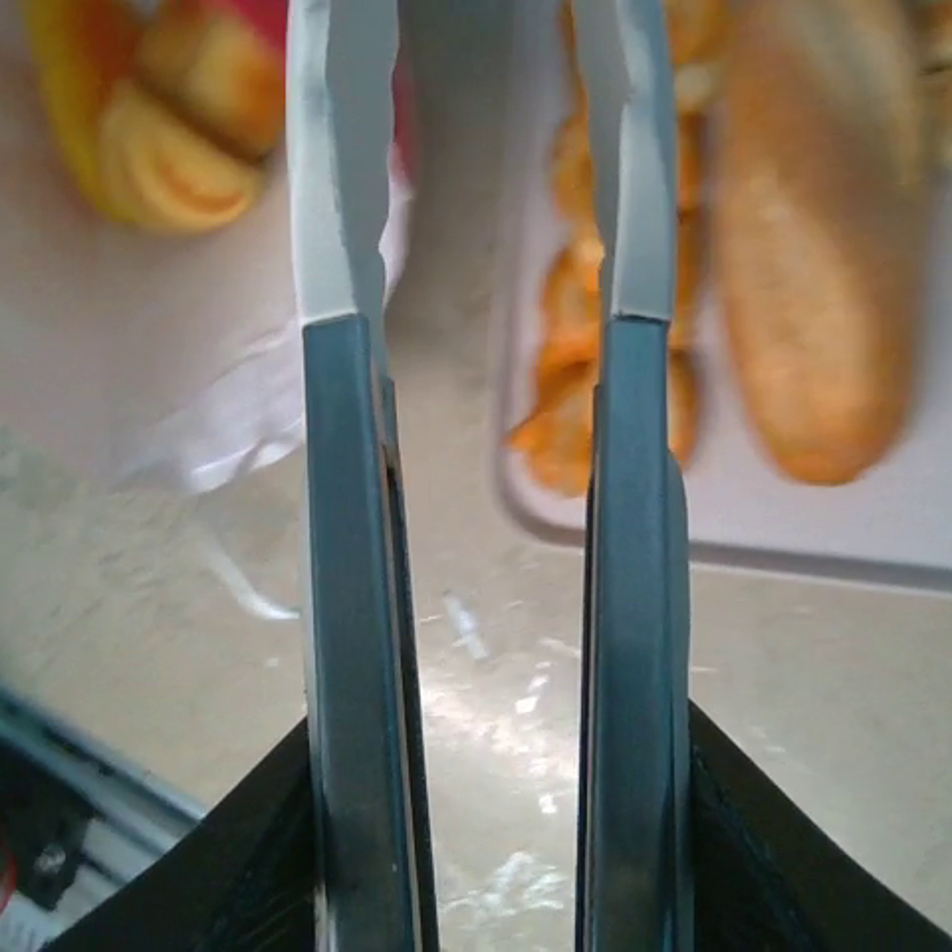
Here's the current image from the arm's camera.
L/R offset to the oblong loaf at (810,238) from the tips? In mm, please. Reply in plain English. For the fingers to line up with the oblong loaf at (810,238), the hand should shift 99 mm to the right.
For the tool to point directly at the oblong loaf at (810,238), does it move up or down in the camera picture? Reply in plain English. In the camera picture, the vertical way to aim at the oblong loaf at (810,238) is up.
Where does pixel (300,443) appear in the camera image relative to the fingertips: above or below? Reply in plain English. Pixel (300,443) appears above the fingertips in the camera image.
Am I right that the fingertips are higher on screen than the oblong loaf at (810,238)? No.
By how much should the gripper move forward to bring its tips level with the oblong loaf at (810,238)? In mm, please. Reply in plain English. In the gripper's forward direction, the gap from the tips to the oblong loaf at (810,238) measures 190 mm.
